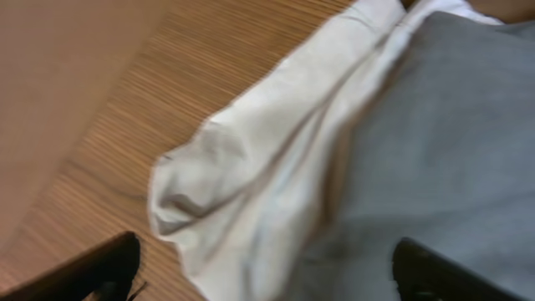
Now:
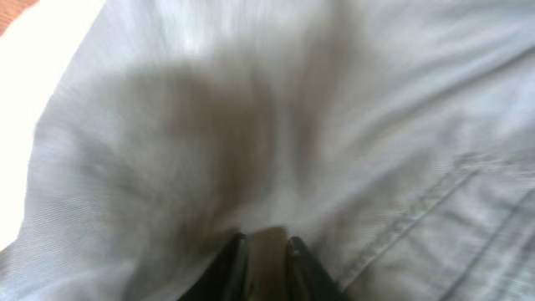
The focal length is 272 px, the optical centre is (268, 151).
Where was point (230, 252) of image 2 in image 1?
on the gripper
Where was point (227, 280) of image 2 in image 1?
on the gripper
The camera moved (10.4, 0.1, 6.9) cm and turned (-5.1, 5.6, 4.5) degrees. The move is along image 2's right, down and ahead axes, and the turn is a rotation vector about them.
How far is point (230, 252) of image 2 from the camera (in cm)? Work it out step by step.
Same point in image 1: it moves with the camera, so can't triangulate
Depth by eye: about 7.8 cm
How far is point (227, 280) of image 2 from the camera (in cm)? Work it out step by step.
Same point in image 1: it moves with the camera, so can't triangulate
Depth by eye: about 6.7 cm
